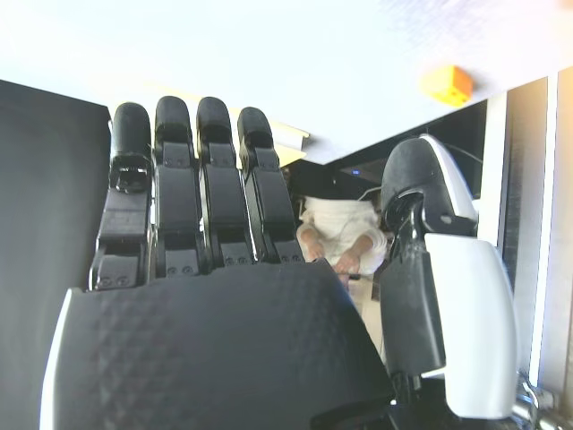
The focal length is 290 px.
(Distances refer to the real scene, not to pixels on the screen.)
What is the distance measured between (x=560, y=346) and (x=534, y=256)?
0.407 ft

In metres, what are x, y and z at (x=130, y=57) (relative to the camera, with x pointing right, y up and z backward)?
(-0.159, 0.174, -0.276)

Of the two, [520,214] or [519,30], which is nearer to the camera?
[519,30]

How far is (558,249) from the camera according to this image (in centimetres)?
37.6

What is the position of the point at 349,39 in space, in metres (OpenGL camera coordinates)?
(0.050, 0.154, -0.225)

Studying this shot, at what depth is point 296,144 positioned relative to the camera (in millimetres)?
413

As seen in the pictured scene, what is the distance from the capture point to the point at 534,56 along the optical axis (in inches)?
8.23

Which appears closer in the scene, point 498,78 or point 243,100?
point 498,78

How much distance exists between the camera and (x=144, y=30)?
236 millimetres

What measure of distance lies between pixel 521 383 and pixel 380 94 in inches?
16.89

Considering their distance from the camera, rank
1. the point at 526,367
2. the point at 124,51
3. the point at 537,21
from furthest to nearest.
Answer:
the point at 526,367, the point at 124,51, the point at 537,21

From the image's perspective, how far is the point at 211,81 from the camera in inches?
12.22

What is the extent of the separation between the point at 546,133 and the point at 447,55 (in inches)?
12.80

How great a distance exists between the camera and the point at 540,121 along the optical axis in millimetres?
425

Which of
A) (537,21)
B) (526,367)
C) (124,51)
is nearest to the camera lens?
(537,21)

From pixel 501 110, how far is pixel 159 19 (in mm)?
553

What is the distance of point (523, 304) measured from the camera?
0.400 meters

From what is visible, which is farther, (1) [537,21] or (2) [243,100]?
(2) [243,100]

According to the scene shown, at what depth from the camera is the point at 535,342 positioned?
37.6 centimetres

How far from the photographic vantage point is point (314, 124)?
37.9 centimetres

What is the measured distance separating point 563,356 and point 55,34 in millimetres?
677

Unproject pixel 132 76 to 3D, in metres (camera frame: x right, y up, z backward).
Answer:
(-0.175, 0.173, -0.311)

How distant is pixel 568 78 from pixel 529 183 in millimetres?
166
